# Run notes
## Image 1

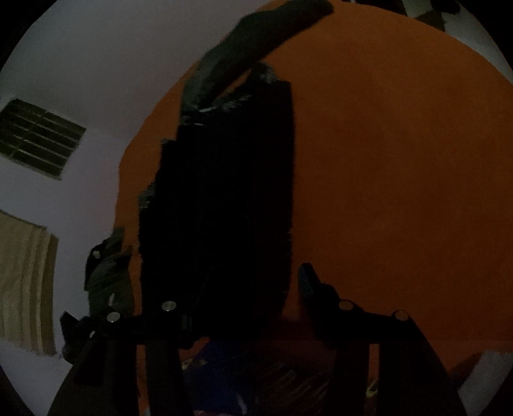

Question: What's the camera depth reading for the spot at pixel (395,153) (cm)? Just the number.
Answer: 16.3

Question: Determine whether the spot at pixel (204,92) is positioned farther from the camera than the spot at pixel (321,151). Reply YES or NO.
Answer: YES

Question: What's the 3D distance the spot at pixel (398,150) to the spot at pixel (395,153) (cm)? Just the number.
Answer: 0.5

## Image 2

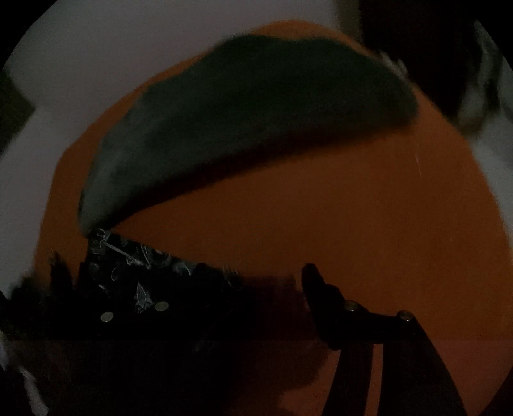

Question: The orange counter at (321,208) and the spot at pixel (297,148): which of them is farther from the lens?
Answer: spot at pixel (297,148)

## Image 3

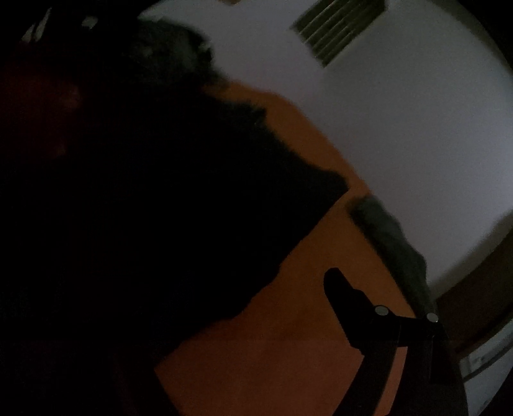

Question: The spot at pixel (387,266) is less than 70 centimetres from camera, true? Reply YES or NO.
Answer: YES

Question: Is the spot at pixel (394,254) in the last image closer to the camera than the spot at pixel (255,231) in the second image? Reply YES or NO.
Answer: NO

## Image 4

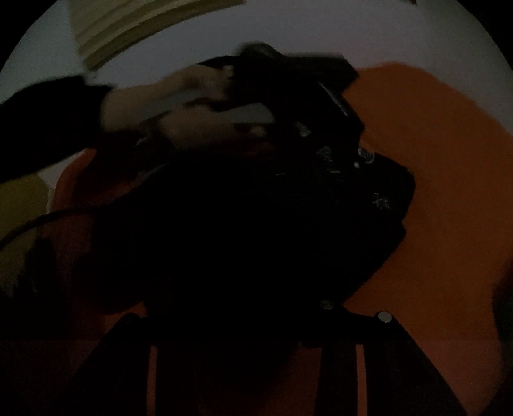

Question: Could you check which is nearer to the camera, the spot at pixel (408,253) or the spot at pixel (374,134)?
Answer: spot at pixel (408,253)

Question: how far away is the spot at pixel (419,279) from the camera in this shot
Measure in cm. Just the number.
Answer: 15.8

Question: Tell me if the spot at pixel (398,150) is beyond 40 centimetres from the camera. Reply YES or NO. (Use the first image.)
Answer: NO

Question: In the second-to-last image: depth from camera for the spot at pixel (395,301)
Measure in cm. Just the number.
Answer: 36.6

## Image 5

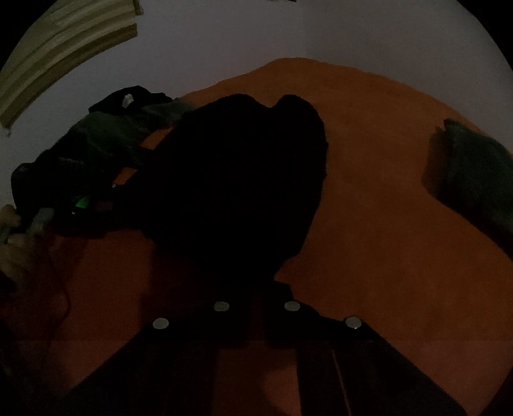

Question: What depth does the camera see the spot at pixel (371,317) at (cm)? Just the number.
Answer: 12.1

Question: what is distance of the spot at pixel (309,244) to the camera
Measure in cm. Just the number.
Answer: 17.2

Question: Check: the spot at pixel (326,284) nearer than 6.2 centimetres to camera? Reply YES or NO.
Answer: NO

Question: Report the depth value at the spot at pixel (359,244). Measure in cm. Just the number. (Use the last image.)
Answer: 16.2

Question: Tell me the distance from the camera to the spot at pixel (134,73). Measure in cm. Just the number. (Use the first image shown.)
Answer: 78.7

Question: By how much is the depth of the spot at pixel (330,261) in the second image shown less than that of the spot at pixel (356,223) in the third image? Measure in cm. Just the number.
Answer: 34.9

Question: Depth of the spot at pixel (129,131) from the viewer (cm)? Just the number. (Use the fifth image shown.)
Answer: 38.9

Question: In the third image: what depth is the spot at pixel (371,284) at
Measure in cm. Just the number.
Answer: 34.3

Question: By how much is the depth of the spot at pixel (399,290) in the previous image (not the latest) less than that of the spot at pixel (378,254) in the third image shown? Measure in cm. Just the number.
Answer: 30.5

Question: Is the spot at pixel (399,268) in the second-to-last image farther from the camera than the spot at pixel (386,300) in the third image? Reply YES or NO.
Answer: NO

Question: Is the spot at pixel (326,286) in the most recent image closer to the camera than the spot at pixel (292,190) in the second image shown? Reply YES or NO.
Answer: YES

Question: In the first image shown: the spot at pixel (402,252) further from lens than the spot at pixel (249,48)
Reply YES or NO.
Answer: NO

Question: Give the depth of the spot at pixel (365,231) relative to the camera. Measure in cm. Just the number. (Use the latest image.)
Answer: 16.8

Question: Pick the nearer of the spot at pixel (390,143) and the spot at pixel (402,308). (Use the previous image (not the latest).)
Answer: spot at pixel (402,308)

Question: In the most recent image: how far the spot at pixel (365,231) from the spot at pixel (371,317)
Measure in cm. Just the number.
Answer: 8.2

